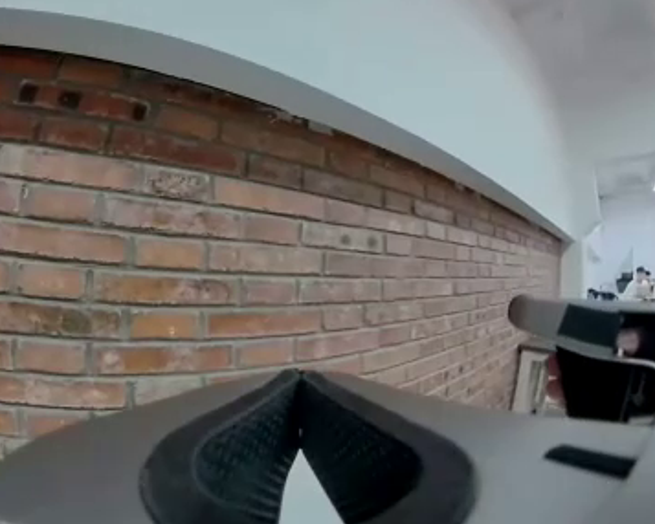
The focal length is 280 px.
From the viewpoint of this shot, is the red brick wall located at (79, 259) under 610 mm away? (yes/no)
yes

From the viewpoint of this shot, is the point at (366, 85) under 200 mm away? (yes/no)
no

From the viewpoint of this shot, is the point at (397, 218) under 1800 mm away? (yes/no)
yes

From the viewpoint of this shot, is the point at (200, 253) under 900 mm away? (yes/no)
yes

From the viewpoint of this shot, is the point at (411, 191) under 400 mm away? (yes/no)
no

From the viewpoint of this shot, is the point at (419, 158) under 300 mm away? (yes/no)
no

